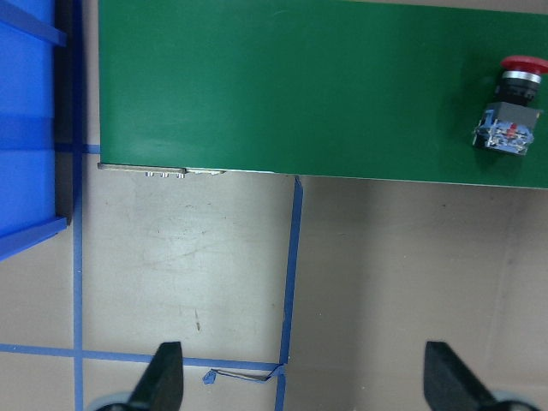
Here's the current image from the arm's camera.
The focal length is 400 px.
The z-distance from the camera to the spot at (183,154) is 356 millimeters.
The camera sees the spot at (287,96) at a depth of 351 millimeters.
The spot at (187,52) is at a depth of 344 millimeters.
